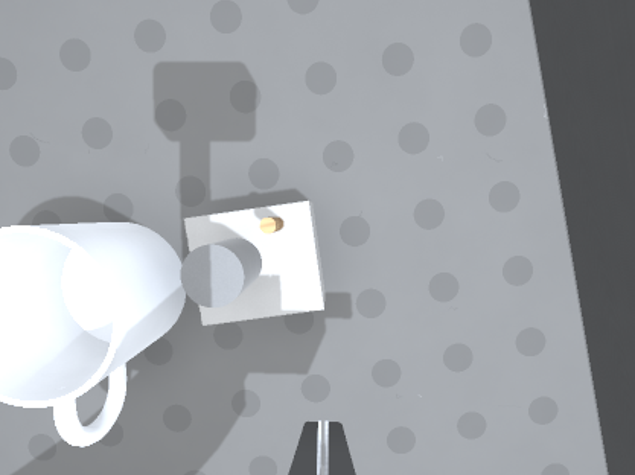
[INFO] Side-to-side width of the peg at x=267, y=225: 7 millimetres
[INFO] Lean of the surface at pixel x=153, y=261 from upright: 0°
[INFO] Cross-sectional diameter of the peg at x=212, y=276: 27 millimetres
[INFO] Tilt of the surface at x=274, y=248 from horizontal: 0°
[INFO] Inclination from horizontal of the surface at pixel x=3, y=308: 90°
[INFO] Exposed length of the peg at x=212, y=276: 53 millimetres
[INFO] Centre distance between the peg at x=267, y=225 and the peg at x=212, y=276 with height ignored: 30 millimetres
